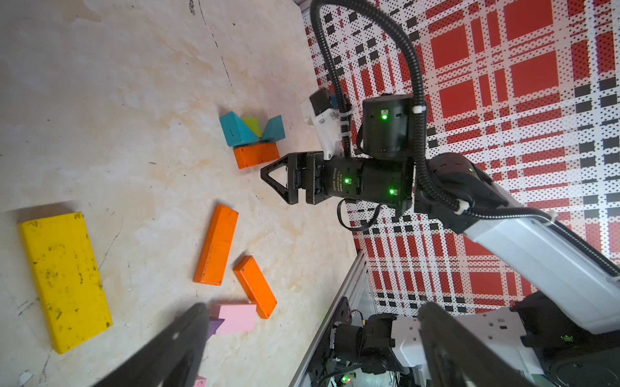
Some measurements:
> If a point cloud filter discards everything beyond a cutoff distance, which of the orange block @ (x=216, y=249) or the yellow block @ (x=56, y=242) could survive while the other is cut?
the yellow block
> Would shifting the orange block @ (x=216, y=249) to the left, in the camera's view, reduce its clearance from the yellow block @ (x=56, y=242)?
yes
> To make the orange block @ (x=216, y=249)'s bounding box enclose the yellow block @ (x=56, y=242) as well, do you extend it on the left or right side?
left
